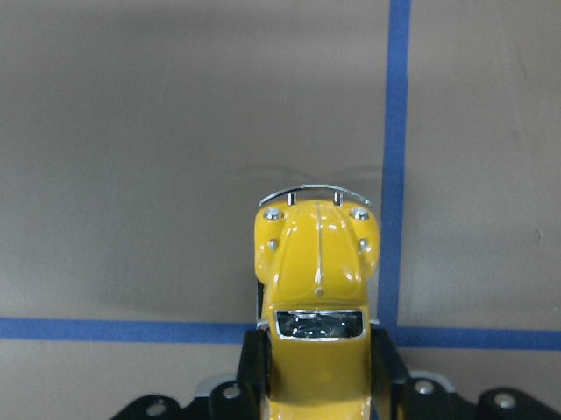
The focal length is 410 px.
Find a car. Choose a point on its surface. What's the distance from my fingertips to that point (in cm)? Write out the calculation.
Where the fingertips would meet: at (314, 357), depth ≈ 16.0 cm
Car: at (316, 240), depth ≈ 14.2 cm
Forward = object depth - fingertip depth = 14.2 - 16.0 = -1.8 cm
Right of the fingertips ≈ -0.1 cm
Down from the fingertips ≈ -4.7 cm
Total distance = √(forward² + right² + down²) = √((-1.8)² + (-0.1)² + (-4.7)²) = 5.0 cm
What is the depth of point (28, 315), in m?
0.185
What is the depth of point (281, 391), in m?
0.135
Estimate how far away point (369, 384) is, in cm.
13.8
